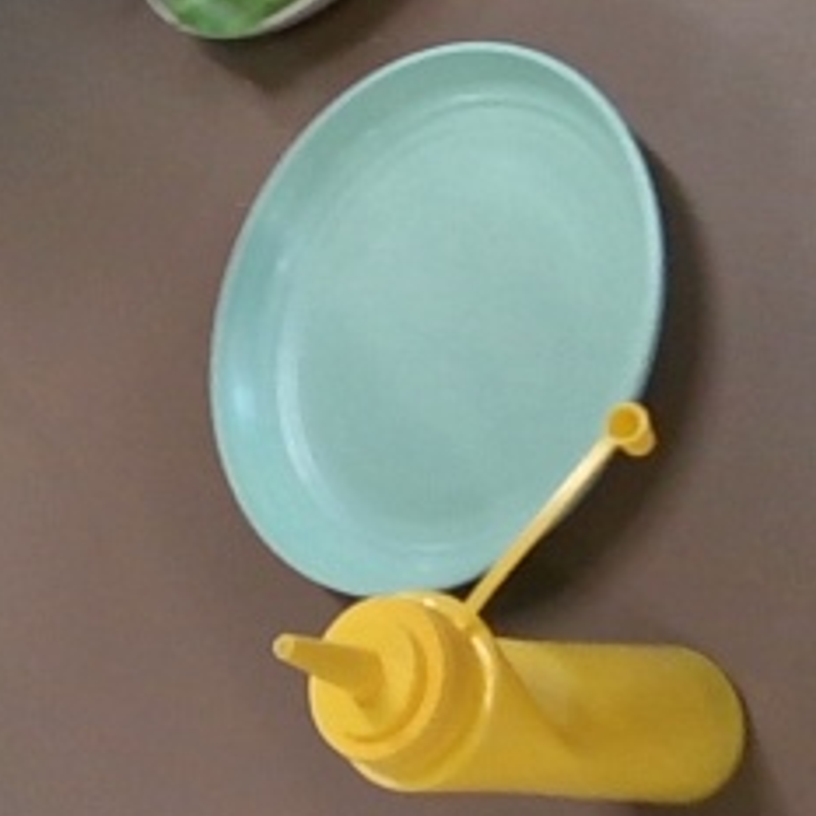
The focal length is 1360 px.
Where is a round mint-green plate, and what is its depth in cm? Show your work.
Pixel: (439, 299)
Endpoints: (252, 519), (606, 103)
Span in the image = sqrt((606 - 252)**2 + (519 - 103)**2) = 546 px
Physical span ~ 19.5 cm
Depth = focal length * physical span / span in the image = 1360 * 19.5 / 546 = 48.6 cm
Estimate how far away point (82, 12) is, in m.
0.692
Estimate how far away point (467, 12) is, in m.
0.513
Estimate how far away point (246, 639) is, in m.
0.543
